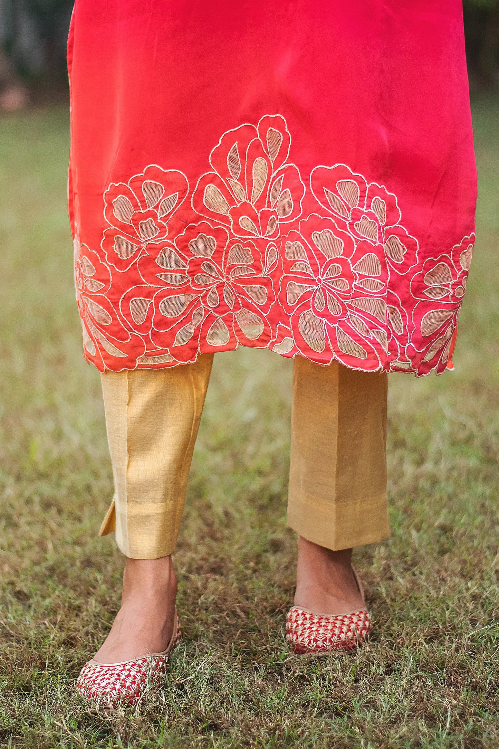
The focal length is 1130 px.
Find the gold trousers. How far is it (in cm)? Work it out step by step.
Pixel: (316, 453)
Edge pixels: (111, 453), (385, 455)
Apparent span = √((385 − 111)² + (455 − 453)²) = 274 px
Real span ≈ 33.6 cm
Distance = focal length × real span / apparent span = 1130 × 33.6 / 274 = 138.6 cm
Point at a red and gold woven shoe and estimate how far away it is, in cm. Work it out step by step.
Pixel: (125, 674)
Edge pixels: (81, 694), (180, 640)
Apparent span = √((180 − 81)² + (694 − 640)²) = 113 px
Real span ≈ 13.2 cm
Distance = focal length × real span / apparent span = 1130 × 13.2 / 113 = 132.0 cm
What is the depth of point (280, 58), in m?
1.23
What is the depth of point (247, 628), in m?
1.48
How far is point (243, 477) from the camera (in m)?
1.96
